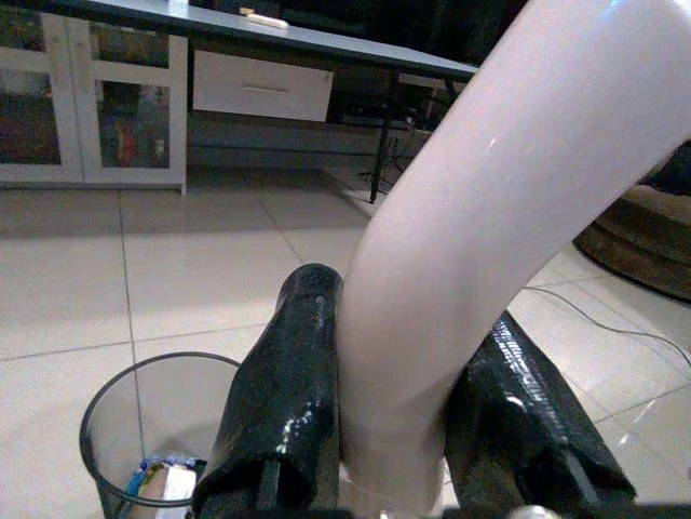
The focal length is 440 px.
| distance camera to the bin at pixel (x=152, y=434) (cm) | 63.8 |
| distance camera to the point at (x=351, y=375) (cm) | 6.6 |
| distance camera to the wrapper at pixel (x=163, y=484) (cm) | 62.0 |
| distance camera to the point at (x=355, y=486) (cm) | 7.5 |
| distance camera to the point at (x=652, y=400) (cm) | 104.5 |
